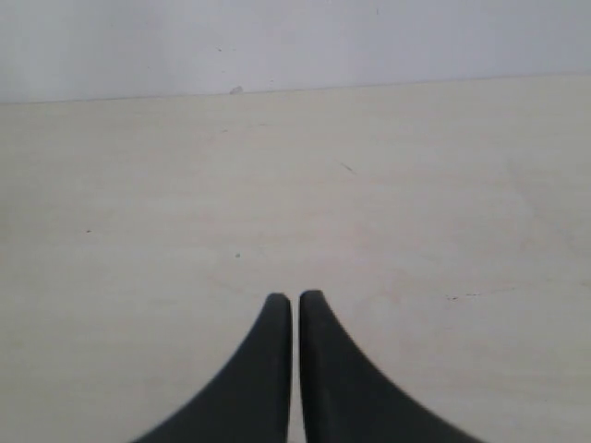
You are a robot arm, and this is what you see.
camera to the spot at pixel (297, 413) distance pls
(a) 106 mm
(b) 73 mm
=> (a)
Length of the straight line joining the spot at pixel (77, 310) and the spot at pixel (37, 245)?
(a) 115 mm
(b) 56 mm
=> (a)
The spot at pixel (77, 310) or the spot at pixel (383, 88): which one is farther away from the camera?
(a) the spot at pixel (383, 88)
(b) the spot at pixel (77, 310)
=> (a)
